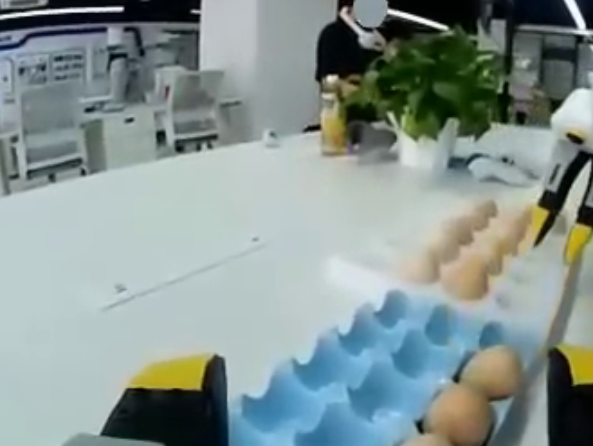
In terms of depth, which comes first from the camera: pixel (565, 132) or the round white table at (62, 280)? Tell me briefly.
Pixel (565, 132) is in front.
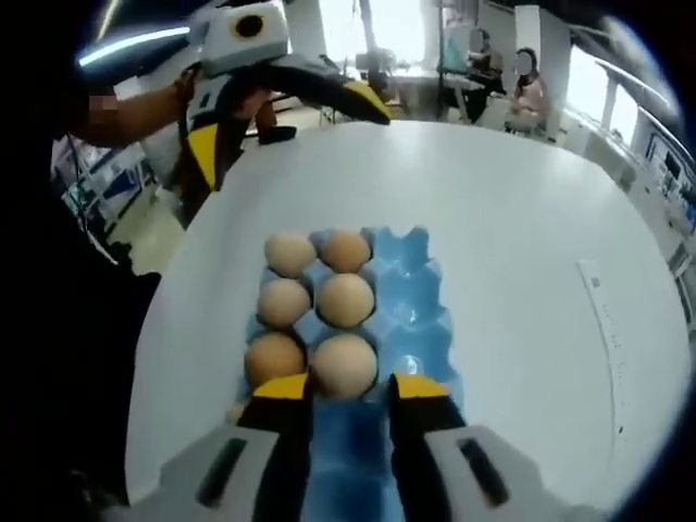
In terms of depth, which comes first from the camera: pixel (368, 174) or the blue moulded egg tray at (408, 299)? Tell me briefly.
The blue moulded egg tray at (408, 299) is in front.
